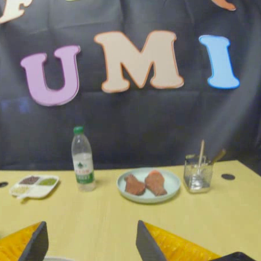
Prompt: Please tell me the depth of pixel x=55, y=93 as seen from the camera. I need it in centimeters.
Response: Estimated at 83.1 centimeters.

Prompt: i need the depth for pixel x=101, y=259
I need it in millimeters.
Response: 290 millimeters, roughly.

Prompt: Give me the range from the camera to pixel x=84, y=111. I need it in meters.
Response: It's 0.850 meters away.

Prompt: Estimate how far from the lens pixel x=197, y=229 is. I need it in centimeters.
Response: Around 38.2 centimeters.

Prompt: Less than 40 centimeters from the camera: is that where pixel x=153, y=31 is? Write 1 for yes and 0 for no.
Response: 0

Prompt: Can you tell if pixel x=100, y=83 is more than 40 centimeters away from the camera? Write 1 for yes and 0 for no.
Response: 1

